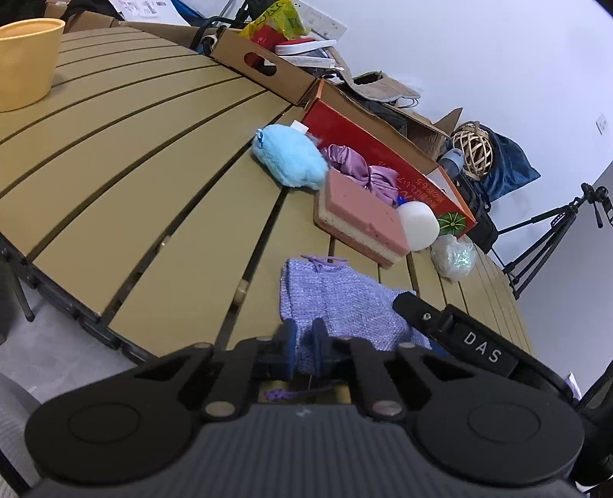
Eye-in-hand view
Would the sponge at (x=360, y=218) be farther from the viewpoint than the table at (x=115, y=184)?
yes
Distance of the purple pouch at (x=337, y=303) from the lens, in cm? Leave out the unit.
18.2
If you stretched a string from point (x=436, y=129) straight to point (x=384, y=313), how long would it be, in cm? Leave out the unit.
64.3
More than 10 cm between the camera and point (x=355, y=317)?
yes
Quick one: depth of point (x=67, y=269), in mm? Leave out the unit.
114
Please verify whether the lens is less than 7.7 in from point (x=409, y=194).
no
